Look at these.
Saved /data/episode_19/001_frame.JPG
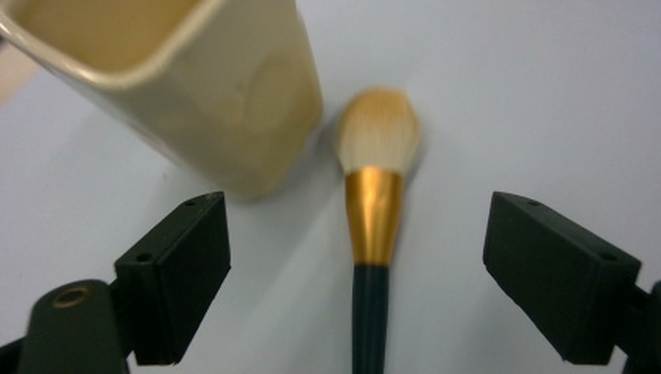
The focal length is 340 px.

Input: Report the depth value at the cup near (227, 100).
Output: 12.2 centimeters from the camera.
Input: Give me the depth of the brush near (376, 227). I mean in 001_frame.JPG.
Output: It's about 16.2 centimeters away.
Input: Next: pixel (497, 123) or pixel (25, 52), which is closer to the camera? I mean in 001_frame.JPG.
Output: Looks like pixel (25, 52).
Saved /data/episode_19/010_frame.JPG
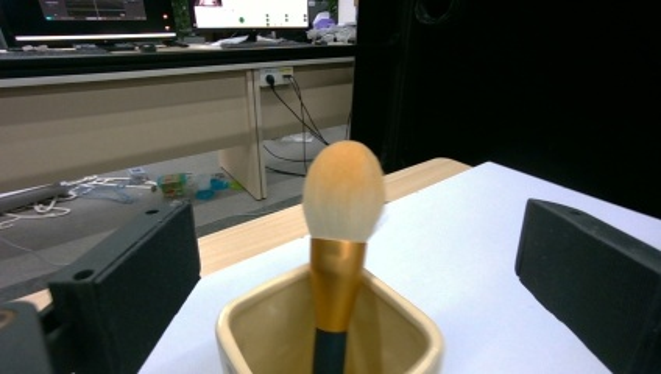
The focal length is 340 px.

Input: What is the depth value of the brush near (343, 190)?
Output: That's 16.5 centimeters.
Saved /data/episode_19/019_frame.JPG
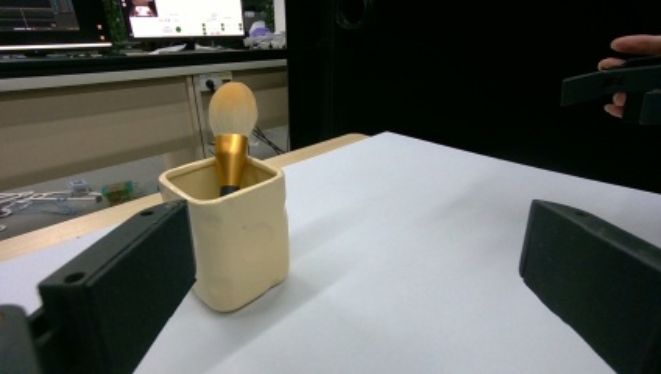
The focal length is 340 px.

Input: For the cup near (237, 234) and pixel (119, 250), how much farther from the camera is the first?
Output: Roughly 19.1 centimeters farther from the camera.
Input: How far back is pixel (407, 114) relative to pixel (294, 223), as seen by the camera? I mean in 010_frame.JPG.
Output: My estimate is 90.0 centimeters.
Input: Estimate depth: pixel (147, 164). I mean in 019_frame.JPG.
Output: 225.5 centimeters or so.
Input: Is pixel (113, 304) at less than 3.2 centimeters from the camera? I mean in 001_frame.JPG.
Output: no
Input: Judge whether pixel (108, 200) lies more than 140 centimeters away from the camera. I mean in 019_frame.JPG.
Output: yes
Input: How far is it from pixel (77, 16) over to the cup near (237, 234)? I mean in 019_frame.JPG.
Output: Somewhere around 187.5 centimeters.
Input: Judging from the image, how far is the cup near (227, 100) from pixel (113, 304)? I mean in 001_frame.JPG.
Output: It comes to 7.9 centimeters.
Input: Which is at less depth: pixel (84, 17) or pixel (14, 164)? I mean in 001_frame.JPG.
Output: It looks like pixel (84, 17) is nearer.
